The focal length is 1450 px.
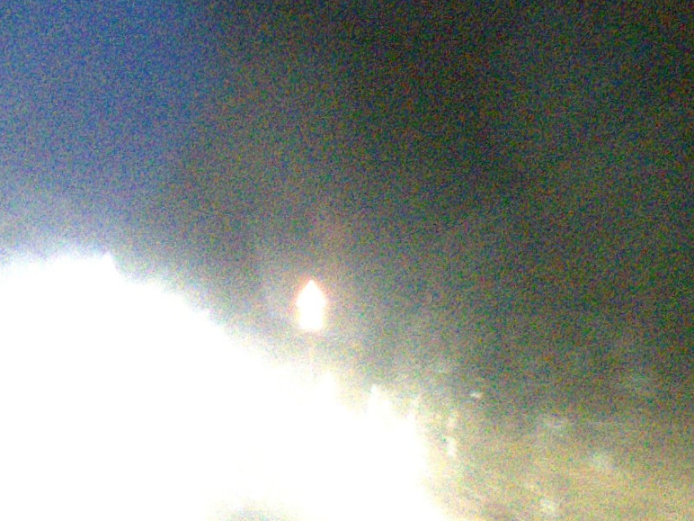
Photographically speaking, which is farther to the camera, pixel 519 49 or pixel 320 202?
pixel 320 202

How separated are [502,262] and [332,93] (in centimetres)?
2580

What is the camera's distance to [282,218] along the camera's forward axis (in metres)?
44.7

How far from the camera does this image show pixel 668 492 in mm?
8516

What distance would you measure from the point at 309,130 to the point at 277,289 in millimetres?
4742

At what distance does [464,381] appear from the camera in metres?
15.8

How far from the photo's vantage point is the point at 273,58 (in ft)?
103

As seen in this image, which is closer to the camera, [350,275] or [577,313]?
[577,313]

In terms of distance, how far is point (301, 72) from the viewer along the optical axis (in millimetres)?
31341

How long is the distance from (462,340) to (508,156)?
10.8 meters

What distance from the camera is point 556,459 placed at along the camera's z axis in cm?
1126

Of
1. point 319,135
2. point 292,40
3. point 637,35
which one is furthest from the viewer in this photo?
point 319,135

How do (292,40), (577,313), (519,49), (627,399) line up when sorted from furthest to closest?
(292,40)
(519,49)
(577,313)
(627,399)

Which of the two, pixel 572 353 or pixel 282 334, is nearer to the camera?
pixel 572 353

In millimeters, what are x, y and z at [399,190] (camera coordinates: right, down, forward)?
(1415, -1792, 39632)

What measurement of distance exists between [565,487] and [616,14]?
905 centimetres

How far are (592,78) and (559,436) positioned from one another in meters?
9.90

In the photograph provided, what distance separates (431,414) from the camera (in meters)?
17.3

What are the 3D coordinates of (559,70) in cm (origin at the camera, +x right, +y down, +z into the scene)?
(342, -291, 2397)

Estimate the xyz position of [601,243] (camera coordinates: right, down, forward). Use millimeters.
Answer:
(1834, -110, 10671)

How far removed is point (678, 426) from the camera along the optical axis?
28.0ft

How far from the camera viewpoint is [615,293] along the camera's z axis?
33.7 feet

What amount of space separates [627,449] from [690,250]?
4.64 ft
